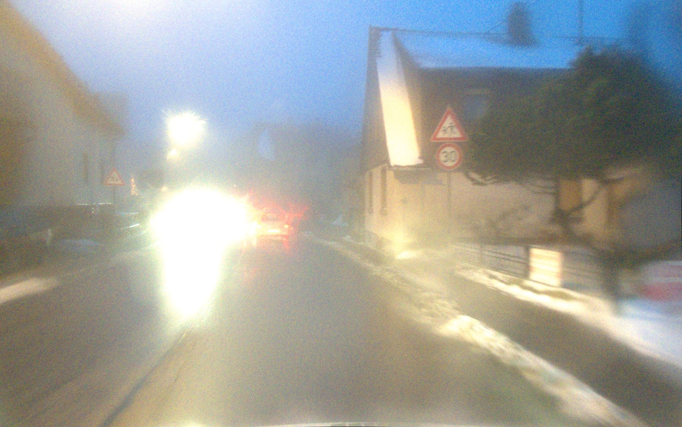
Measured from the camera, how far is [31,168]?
22.2m

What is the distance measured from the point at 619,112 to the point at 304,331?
677 centimetres

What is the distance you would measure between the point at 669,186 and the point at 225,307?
7.27 metres

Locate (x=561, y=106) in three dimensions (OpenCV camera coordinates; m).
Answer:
(3.81, -1.75, 10.16)

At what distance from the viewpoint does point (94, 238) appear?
22443 millimetres

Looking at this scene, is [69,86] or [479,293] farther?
[69,86]

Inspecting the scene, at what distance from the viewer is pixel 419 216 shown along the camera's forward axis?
16533mm

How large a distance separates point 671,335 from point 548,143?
14.5ft

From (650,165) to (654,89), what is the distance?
1213mm

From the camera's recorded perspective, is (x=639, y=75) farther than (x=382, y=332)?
Yes

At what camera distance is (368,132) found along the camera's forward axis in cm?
2231

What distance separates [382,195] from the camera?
18.9m

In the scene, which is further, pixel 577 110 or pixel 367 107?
pixel 367 107

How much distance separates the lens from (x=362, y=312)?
28.1ft

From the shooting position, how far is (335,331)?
739cm

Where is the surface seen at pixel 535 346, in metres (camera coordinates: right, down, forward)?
(2.06, 1.40, 6.23)

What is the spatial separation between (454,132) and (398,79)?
5.83 meters

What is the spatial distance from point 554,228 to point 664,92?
428 centimetres

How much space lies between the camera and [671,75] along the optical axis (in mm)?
10003

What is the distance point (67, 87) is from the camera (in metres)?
21.9

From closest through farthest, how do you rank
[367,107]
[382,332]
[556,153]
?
1. [382,332]
2. [556,153]
3. [367,107]

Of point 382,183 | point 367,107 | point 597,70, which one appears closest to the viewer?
point 597,70

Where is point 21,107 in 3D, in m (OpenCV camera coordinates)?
(-12.47, -3.72, 22.02)
